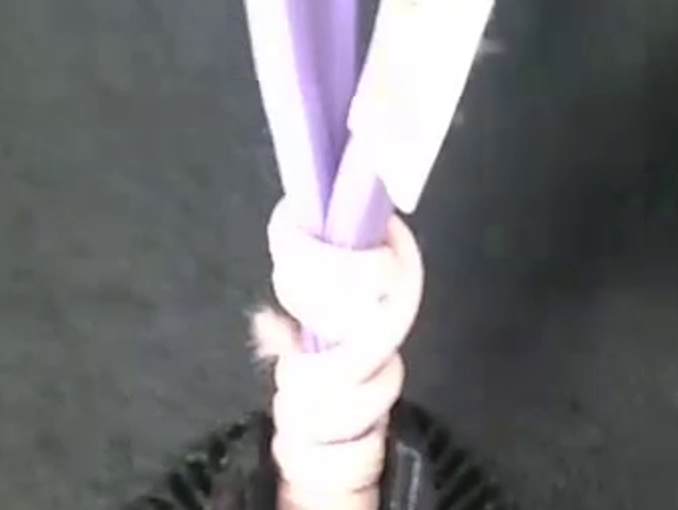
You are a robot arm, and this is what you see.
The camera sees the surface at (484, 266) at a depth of 148 mm.
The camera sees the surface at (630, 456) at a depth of 151 mm.
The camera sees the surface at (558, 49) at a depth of 138 mm.
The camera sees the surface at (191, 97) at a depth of 151 mm.
